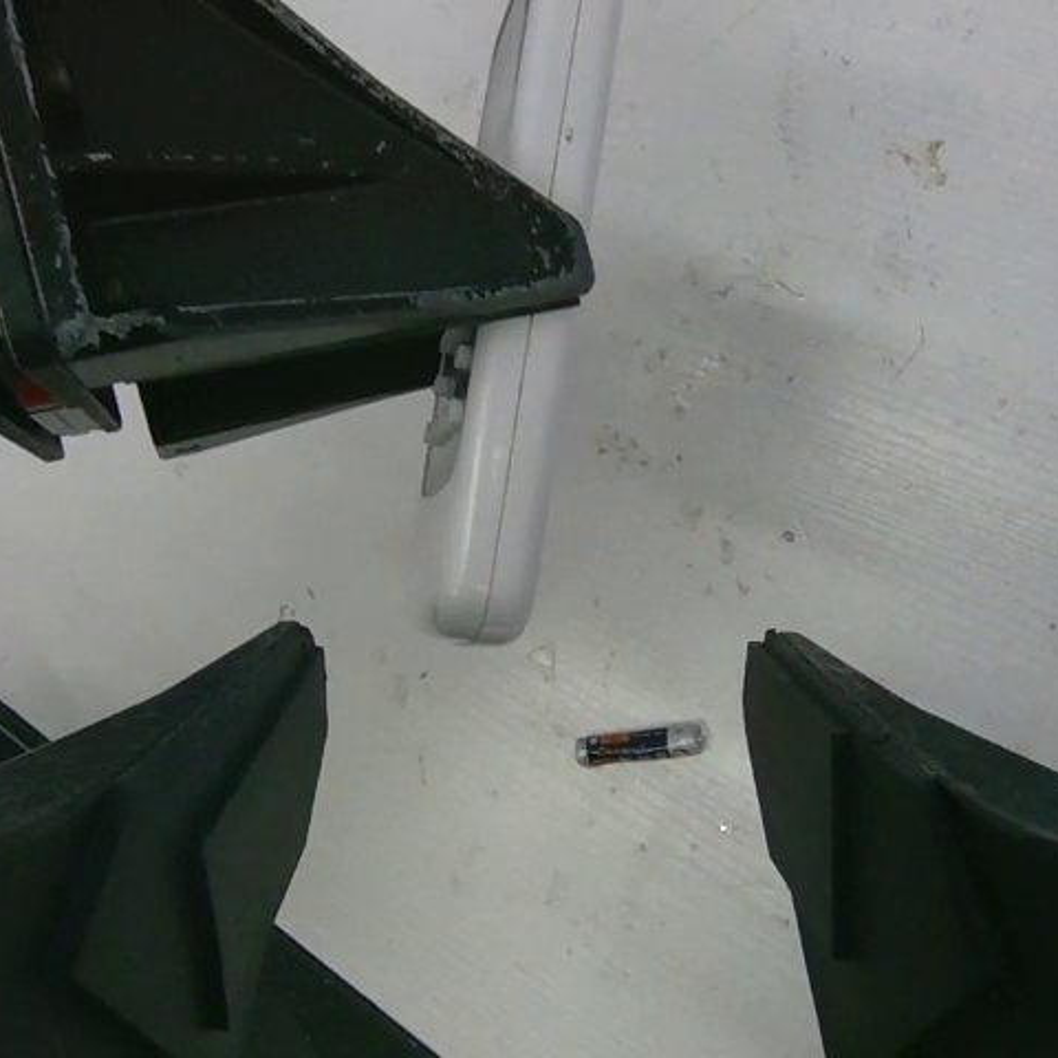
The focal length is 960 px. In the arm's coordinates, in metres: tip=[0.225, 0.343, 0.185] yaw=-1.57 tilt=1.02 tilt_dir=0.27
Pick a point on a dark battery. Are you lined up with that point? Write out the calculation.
Dark battery: pixel (673, 739)
Going straight down, the gripper lands at: (754, 629)
Error right in the image ≈ -0.025 m
Error up in the image ≈ -0.036 m
Image right, in the arm's axes = (cos(yaw), sin(yaw)) = (cos(-1.57), sin(-1.57)) = (0.001, -1.000)
Image up, in the arm's axes = (-sin(yaw), cos(yaw)) = (1.000, 0.001)
Move = error right × image right + error up × image up = -0.025 × (0.001, -1.000) + (-0.036) × (1.000, 0.001) = (-0.036, 0.025) m
Goal = tip + move = (0.225, 0.343) + (-0.036, 0.025) = (0.189, 0.368) m
Length of the move = √((-0.036)² + 0.025²) = 0.044 m
Lined up (within 0.02 m)? 0.044 ≥ 0.02, so no
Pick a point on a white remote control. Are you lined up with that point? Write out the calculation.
White remote control: pixel (492, 435)
Going straight down, the gripper lands at: (754, 629)
Error right in the image ≈ -0.008 m
Error up in the image ≈ 0.034 m
Image right, in the arm's axes = (cos(yaw), sin(yaw)) = (cos(-1.57), sin(-1.57)) = (0.001, -1.000)
Image up, in the arm's axes = (-sin(yaw), cos(yaw)) = (1.000, 0.001)
Move = error right × image right + error up × image up = -0.008 × (0.001, -1.000) + 0.034 × (1.000, 0.001) = (0.034, 0.008) m
Goal = tip + move = (0.225, 0.343) + (0.034, 0.008) = (0.259, 0.351) m
Length of the move = √(0.034² + 0.008²) = 0.035 m
Lined up (within 0.02 m)? 0.035 ≥ 0.02, so no
